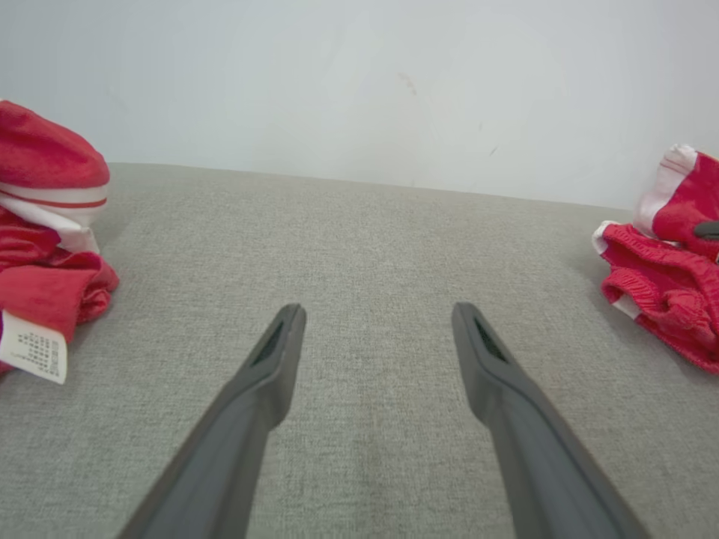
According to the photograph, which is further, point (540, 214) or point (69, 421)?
point (540, 214)

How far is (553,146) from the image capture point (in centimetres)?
59.5

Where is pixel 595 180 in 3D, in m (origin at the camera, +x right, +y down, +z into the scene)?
(0.420, -0.158, 0.637)

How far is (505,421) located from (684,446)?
183 millimetres

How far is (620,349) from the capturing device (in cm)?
21.9

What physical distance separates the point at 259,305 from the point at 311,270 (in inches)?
1.72

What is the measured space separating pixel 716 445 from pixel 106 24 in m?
0.721

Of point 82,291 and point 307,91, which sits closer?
point 82,291

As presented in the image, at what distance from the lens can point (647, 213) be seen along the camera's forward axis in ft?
0.813

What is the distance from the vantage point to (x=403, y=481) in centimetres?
15.1

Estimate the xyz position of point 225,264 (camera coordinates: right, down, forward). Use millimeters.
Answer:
(-86, -3, 240)

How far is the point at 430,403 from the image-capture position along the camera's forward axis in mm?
178

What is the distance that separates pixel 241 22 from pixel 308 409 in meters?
0.508

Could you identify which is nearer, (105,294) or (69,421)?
(69,421)

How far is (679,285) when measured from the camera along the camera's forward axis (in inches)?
8.56

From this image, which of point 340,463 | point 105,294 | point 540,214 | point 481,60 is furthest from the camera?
point 481,60

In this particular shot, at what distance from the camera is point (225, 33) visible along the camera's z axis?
0.477 m

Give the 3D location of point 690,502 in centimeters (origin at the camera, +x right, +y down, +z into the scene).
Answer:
(15.1, 10.7, 15.8)

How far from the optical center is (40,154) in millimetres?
188

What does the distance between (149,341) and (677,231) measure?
0.329m

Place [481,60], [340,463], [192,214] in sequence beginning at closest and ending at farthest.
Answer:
[340,463]
[192,214]
[481,60]

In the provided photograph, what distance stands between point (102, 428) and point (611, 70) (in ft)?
2.351

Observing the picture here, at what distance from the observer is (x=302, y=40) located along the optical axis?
486 millimetres
